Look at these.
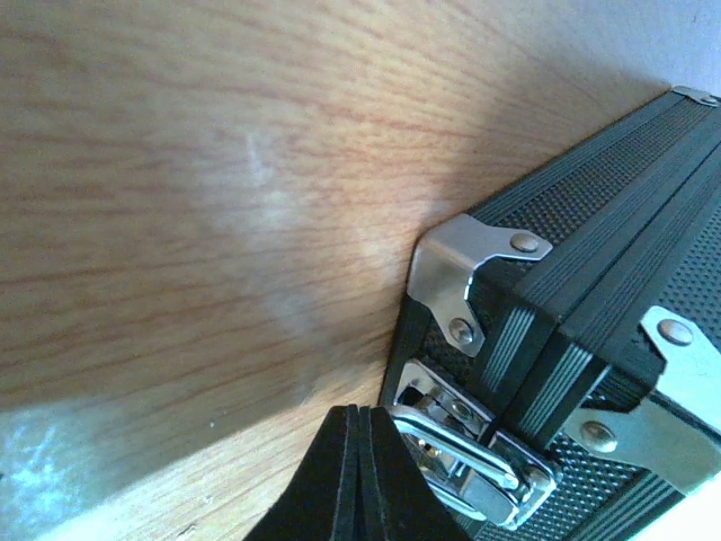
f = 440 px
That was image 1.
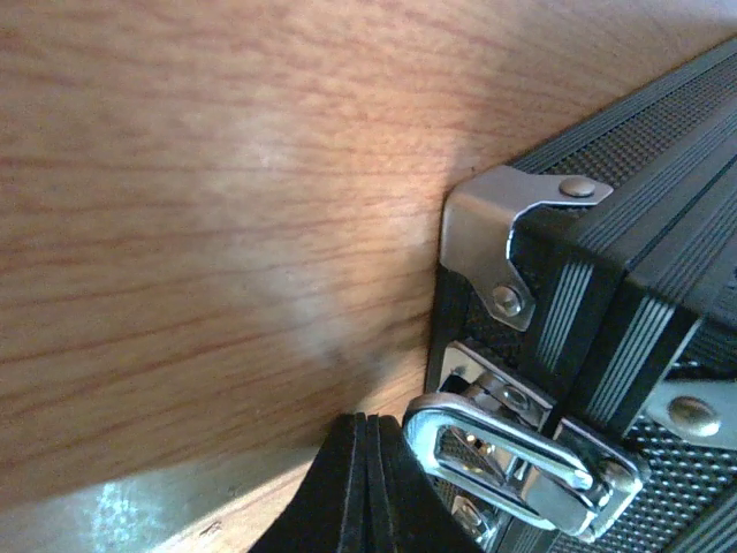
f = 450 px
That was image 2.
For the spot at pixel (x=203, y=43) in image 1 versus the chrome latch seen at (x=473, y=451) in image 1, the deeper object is the chrome latch seen at (x=473, y=451) in image 1.
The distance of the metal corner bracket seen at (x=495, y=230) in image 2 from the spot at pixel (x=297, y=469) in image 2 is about 6.1 centimeters.
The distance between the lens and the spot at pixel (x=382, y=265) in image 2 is 7.8 centimeters.
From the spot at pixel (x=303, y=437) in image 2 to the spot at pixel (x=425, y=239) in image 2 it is 4.4 centimeters.
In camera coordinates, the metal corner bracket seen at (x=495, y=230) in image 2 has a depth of 7.5 centimeters.
